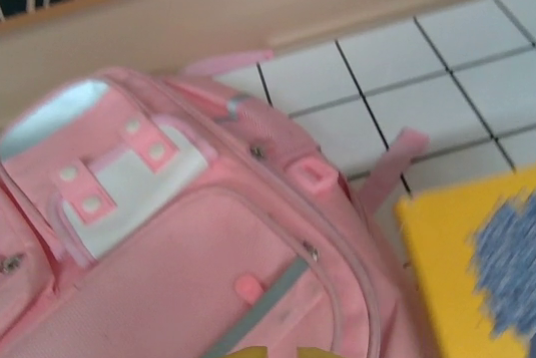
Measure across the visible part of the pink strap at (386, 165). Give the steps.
True size ≈ 2.5 cm
Edge pixels: (379, 159), (399, 175)
Size in pixels = sqrt((399 - 379)^2 + (175 - 159)^2) = 26 px
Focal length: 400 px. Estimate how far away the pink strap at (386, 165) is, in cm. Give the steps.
Distance = focal length * true size / size in pixels = 400 * 2.5 / 26 = 38.5 cm
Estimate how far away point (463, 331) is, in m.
0.195
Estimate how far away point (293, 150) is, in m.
0.321
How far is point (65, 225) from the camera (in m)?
0.266
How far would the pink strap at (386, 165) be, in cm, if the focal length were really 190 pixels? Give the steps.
Distance = focal length * true size / size in pixels = 190 * 2.5 / 26 = 18.3 cm
